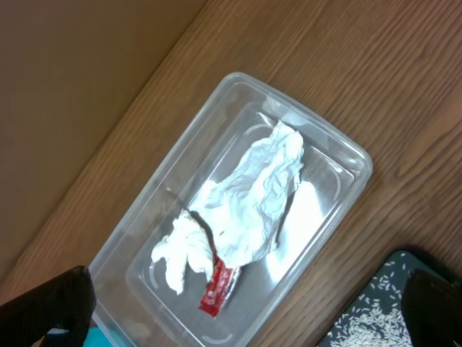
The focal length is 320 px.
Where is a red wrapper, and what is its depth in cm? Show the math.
Pixel: (222, 283)
Endpoints: (209, 313), (226, 268)
Size in the image = √((226 − 209)² + (313 − 268)²) = 48 px
Actual size ≈ 5.5 cm
Depth = focal length × actual size ÷ size in the image = 320 × 5.5 ÷ 48 = 36.7 cm
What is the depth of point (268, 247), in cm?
38.8
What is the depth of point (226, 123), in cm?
43.8
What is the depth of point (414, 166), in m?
0.376
